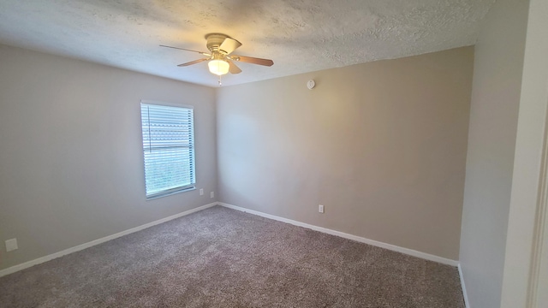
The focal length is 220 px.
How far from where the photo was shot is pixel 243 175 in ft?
13.4

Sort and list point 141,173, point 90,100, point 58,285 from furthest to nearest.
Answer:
1. point 141,173
2. point 90,100
3. point 58,285

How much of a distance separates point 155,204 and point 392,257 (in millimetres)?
3485

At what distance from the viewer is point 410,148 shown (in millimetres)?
2545

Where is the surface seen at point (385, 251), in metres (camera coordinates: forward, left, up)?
(2.71, -1.39, -1.21)

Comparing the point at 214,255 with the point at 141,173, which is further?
the point at 141,173

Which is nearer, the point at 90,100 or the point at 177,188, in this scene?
the point at 90,100

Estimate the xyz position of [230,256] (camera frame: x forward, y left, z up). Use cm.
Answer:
(262, 52, -123)

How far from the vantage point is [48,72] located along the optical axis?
2467mm

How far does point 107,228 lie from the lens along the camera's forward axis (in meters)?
3.00

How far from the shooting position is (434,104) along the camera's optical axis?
7.79 ft

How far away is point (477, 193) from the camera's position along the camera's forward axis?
1730mm

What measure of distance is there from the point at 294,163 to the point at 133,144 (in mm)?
2438

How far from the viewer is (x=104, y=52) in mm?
2438

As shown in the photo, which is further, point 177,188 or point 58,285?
point 177,188

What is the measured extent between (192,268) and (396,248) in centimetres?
244

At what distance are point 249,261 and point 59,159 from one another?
2543 millimetres

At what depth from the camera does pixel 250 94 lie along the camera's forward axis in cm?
385

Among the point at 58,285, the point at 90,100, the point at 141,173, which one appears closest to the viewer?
the point at 58,285

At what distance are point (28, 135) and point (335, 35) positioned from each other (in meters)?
3.37

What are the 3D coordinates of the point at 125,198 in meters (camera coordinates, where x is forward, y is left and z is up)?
(3.18, 2.17, -0.66)

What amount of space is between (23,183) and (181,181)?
1902 mm

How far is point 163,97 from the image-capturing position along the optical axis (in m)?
3.54
